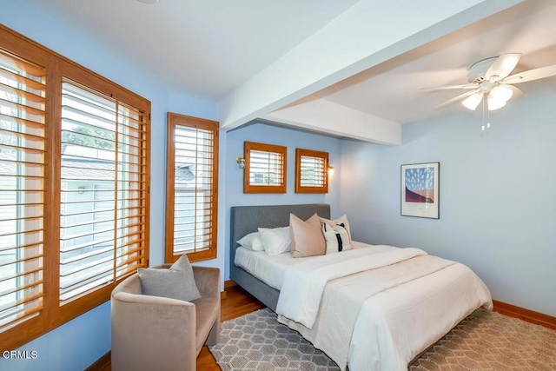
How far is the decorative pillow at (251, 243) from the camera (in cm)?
333.0
